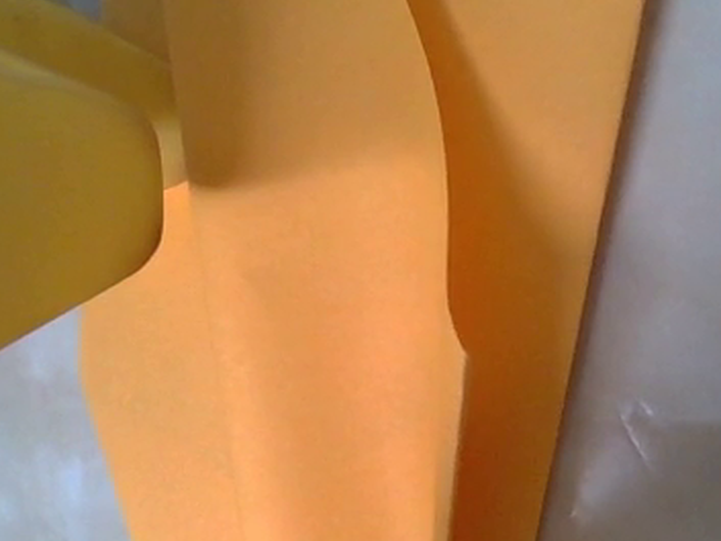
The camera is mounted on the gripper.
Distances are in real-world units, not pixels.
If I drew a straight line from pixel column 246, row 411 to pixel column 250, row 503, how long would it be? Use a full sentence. The Euclidean distance from pixel column 246, row 411 to pixel column 250, row 503 measures 0.013 m.
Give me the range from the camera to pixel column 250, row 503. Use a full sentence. The distance from the camera to pixel column 250, row 503 is 0.109 m.
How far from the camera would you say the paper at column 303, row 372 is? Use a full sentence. The paper at column 303, row 372 has a depth from the camera of 0.099 m.
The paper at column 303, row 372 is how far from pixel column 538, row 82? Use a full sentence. The Euclidean distance from pixel column 538, row 82 to the paper at column 303, row 372 measures 0.045 m.
